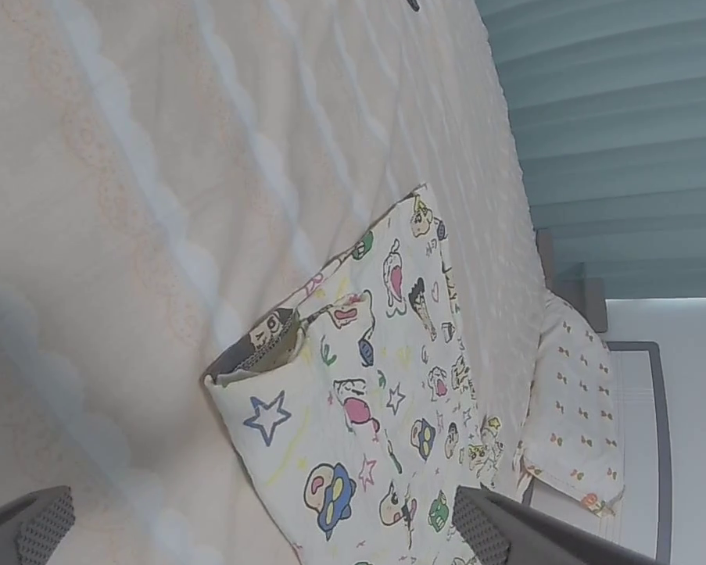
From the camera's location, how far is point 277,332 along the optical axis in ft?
0.682

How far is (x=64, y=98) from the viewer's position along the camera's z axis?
0.115 metres

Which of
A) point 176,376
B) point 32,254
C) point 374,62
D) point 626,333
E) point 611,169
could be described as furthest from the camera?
point 626,333

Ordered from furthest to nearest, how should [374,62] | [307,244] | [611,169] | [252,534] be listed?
1. [611,169]
2. [374,62]
3. [307,244]
4. [252,534]

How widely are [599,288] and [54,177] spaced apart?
6.592ft

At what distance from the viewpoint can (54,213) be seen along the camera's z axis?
112 millimetres

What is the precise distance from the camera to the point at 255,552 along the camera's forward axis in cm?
18.4

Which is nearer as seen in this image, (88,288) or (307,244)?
(88,288)

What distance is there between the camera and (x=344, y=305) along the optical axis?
0.786 feet

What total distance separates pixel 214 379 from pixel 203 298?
3.6 cm

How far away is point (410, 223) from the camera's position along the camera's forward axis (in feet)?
1.234

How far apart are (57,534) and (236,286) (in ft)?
0.438

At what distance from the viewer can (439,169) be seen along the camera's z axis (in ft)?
1.597

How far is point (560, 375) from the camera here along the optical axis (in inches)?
45.82

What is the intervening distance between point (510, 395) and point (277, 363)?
794mm

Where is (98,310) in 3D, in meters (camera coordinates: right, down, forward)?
(-0.089, 0.010, 0.125)

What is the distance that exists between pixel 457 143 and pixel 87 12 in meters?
0.530

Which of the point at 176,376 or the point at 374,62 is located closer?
the point at 176,376

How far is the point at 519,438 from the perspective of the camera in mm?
985

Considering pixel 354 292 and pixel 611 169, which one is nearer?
pixel 354 292

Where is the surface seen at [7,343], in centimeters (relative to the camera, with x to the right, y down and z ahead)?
(-10.6, 1.9, 9.5)

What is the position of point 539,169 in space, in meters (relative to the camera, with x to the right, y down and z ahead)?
(0.735, -0.436, 1.538)

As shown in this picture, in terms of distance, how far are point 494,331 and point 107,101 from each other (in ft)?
2.159
